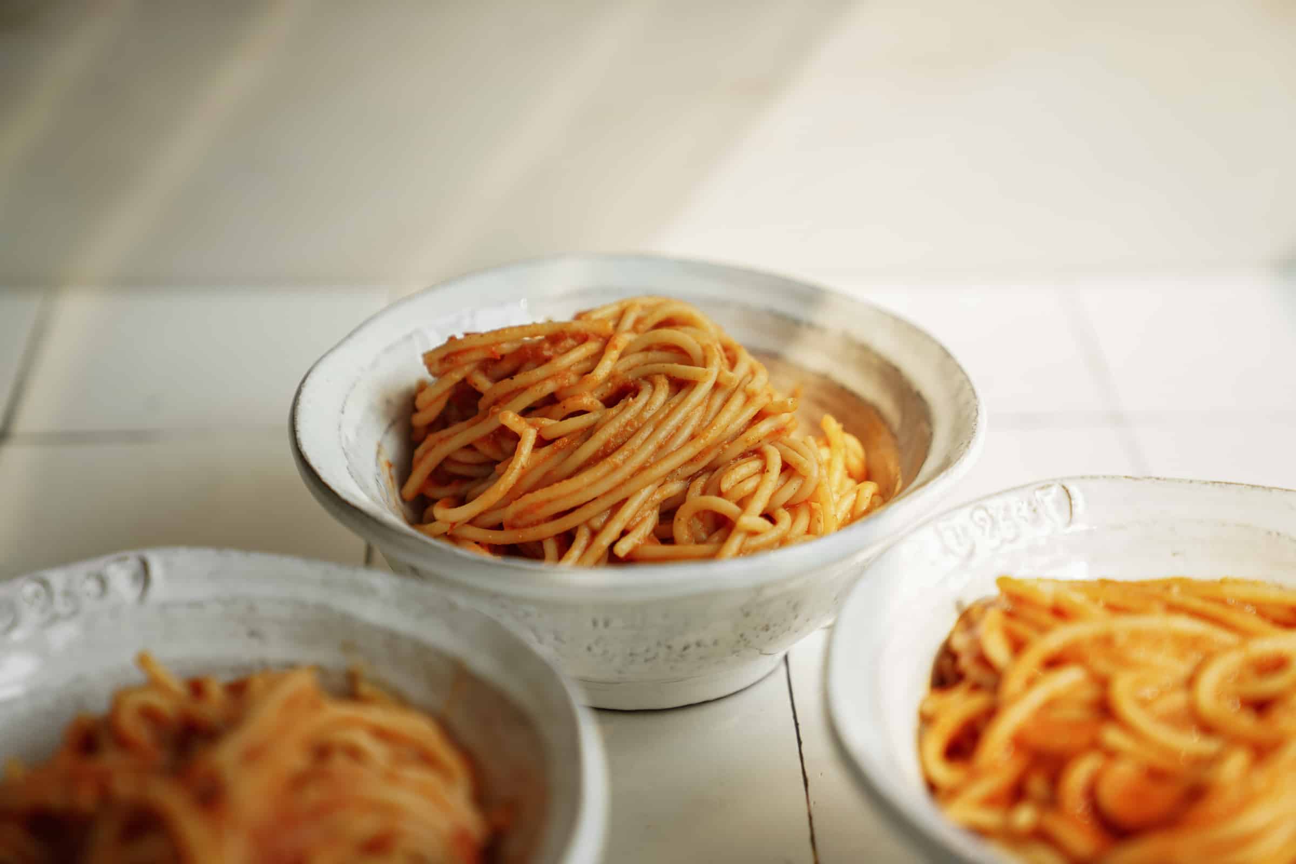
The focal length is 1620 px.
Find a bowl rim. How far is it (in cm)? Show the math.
Location: (632, 574)
Opposite edges: (295, 460), (958, 476)
Apparent size = √((958 - 295)² + (476 - 460)²) = 663 px
Physical size ≈ 16.2 cm
Depth = focal length × physical size / apparent size = 1620 × 16.2 / 663 = 39.6 cm
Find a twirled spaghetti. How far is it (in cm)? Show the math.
Location: (622, 444)
Opposite edges: (412, 425), (867, 468)
Apparent size = √((867 - 412)² + (468 - 425)²) = 457 px
Physical size ≈ 12.8 cm
Depth = focal length × physical size / apparent size = 1620 × 12.8 / 457 = 45.4 cm
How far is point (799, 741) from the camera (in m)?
0.457
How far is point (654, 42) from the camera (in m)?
0.639
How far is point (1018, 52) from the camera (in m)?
0.653
